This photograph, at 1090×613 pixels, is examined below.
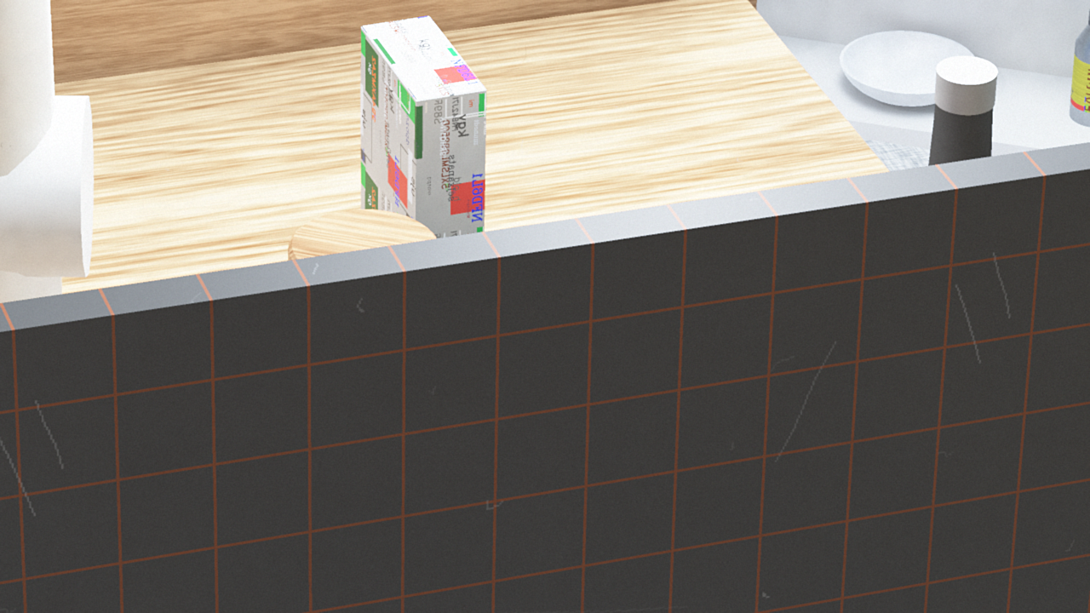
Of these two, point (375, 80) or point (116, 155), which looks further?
point (116, 155)

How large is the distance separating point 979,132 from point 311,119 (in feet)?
2.230

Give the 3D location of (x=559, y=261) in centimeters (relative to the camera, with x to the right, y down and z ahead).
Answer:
(0.5, -1.7, 173.5)

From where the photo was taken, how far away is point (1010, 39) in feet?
14.628

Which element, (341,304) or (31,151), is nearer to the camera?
(341,304)

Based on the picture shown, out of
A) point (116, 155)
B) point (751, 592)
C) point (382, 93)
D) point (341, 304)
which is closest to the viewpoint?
point (341, 304)

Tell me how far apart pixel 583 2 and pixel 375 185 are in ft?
1.364

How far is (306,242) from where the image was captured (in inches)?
97.59

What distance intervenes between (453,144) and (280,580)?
798 mm

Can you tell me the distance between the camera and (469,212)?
100.89 inches

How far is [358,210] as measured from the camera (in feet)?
8.234

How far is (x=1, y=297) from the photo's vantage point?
2423 millimetres

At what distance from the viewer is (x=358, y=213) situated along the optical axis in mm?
2507

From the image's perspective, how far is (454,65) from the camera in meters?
2.550

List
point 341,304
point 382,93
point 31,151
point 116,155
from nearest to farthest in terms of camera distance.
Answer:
point 341,304, point 31,151, point 382,93, point 116,155

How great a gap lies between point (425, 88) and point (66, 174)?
23.5 centimetres

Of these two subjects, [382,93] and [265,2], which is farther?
[265,2]

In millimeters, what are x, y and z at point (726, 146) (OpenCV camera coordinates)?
(111, -97, 2842)

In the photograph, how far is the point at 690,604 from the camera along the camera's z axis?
183.5 cm

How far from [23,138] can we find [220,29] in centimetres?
54.8

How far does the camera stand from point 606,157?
2.827 m

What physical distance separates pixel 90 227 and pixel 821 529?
0.724m

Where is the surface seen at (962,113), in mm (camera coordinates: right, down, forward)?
(204, -94, 2276)
